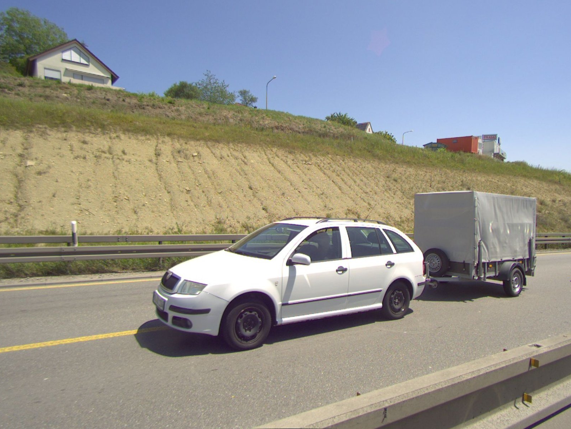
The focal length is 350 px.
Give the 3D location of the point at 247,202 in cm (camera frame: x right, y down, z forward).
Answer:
(-178, -55, 1643)

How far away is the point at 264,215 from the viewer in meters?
16.0

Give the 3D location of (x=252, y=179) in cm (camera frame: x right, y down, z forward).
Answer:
(-171, -177, 1843)

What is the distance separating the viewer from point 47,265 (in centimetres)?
800

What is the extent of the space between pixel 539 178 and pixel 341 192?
34496mm

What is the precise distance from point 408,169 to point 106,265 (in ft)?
80.8

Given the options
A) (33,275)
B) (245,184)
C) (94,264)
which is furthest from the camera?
(245,184)

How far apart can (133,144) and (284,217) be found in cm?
825

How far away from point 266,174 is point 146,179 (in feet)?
20.8

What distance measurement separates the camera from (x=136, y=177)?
15328 mm

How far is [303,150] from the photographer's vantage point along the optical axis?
79.1 feet

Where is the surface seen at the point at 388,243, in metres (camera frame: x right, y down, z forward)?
(1.54, 0.42, 5.16)

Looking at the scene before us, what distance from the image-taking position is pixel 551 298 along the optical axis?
21.4 ft

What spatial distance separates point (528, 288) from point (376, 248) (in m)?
4.41

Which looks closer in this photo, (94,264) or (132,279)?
(132,279)

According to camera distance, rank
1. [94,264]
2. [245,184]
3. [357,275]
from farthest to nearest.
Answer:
[245,184] > [94,264] > [357,275]

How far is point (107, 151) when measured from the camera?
16.4 m

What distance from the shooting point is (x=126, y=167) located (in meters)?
15.8

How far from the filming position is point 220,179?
17.3 meters

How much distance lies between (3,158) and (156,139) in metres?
6.63

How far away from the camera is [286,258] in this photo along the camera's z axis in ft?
15.2

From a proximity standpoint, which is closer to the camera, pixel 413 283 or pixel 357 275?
pixel 357 275
